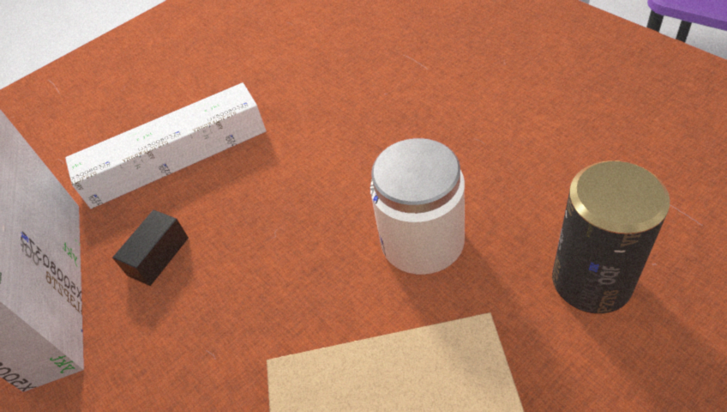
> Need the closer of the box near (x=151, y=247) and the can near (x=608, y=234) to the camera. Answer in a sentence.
The nearer one is the can.
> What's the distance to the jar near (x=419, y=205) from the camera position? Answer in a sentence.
It's roughly 0.459 m from the lens.
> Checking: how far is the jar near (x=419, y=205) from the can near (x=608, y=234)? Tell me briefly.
Roughly 0.137 m.
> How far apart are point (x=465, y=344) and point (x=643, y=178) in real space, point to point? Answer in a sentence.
I get 0.180 m.
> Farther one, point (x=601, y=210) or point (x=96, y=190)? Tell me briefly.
Point (x=96, y=190), I'd say.
